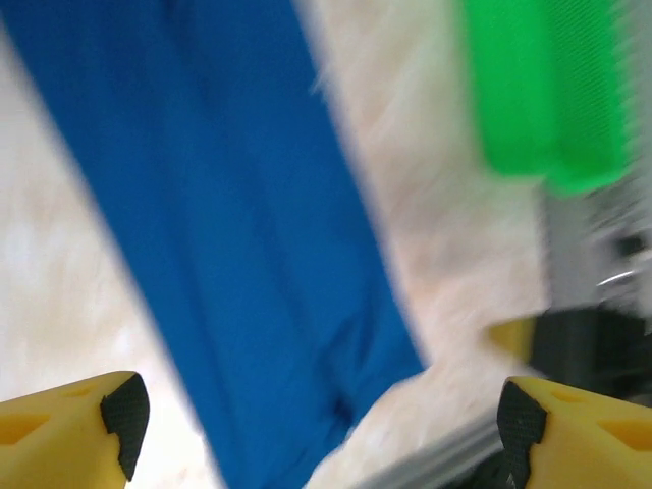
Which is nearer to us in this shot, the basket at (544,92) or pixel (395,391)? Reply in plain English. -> Pixel (395,391) is the nearer one.
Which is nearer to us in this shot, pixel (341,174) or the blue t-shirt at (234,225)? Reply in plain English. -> The blue t-shirt at (234,225) is the nearer one.
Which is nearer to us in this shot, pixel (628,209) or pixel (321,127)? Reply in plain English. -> Pixel (321,127) is the nearer one.
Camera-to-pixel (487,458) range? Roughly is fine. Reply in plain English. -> 50 cm or so.
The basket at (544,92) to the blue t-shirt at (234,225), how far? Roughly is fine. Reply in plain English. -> Estimated: 57 cm.
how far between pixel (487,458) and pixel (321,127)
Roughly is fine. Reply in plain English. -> My estimate is 45 cm.
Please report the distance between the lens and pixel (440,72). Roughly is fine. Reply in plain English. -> I'd say 49 cm.
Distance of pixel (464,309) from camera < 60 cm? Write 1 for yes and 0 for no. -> 1
